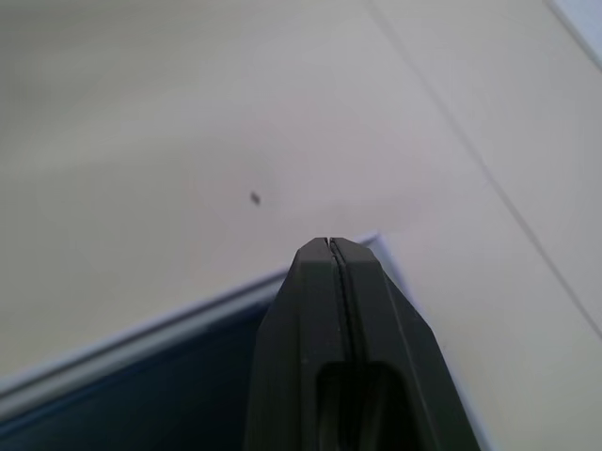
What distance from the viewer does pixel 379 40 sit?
23.1 centimetres

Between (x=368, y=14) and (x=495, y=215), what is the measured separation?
0.492 feet

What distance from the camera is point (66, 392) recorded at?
100 mm

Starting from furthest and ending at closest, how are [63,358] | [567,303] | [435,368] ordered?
[567,303], [63,358], [435,368]

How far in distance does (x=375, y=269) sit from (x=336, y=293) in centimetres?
1.2

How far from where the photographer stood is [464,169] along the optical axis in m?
0.207

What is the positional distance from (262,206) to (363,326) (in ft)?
0.311

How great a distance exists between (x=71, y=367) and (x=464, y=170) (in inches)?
7.90

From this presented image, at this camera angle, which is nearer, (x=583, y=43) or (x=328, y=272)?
(x=328, y=272)

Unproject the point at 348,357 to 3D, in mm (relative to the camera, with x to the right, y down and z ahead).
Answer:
(8, 21, 59)

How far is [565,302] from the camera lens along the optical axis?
0.189 meters

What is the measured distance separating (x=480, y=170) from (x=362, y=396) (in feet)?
0.613

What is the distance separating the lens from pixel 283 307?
68 mm

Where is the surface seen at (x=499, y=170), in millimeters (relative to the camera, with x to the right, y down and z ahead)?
(121, -32, 218)

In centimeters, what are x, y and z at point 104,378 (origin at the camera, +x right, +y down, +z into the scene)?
(-5.4, 4.3, 10.3)

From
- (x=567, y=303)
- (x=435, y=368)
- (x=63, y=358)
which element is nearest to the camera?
(x=435, y=368)

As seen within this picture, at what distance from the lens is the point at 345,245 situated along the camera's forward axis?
0.085 metres

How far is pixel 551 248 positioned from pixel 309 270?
19.1 cm

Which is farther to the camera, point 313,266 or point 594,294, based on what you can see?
point 594,294

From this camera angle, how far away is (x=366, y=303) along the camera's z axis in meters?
0.066

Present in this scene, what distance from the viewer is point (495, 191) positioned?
20.8 centimetres

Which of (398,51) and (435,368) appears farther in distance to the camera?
(398,51)

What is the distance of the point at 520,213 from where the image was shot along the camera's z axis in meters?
0.207
